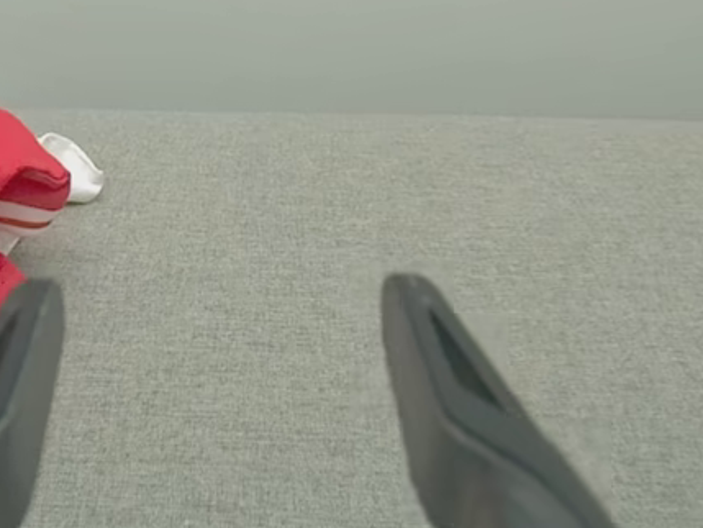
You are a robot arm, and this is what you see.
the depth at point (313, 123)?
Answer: 42.7 cm
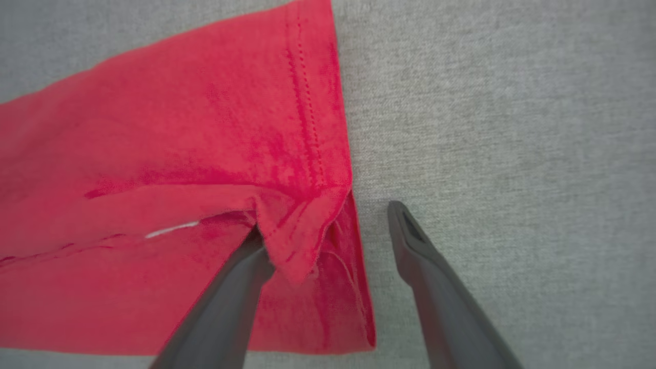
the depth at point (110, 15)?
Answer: 12.1 cm
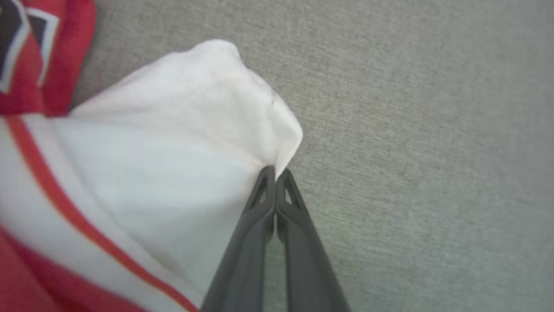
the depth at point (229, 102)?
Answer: 9.4 cm
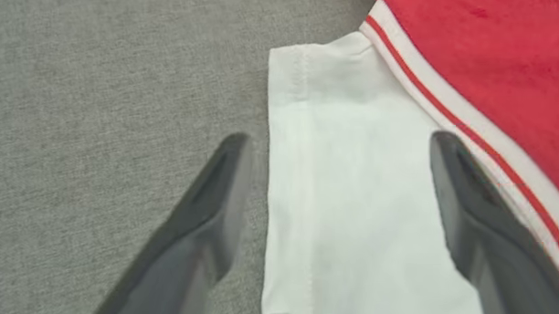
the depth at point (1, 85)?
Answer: 19.1 cm
